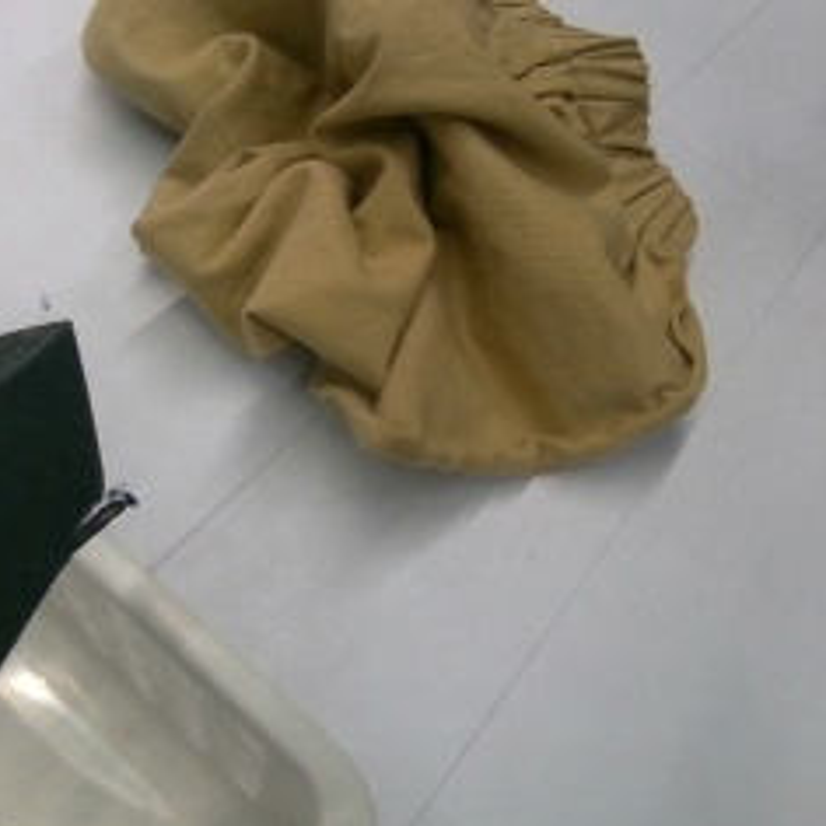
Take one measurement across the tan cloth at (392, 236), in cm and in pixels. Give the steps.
True size ≈ 19.2 cm
Edge pixels: (138, 236), (694, 236)
Size in the image = 694 - 138 = 556 px
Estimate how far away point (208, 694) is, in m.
0.119
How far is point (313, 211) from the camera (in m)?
0.211
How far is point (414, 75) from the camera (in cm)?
20.7
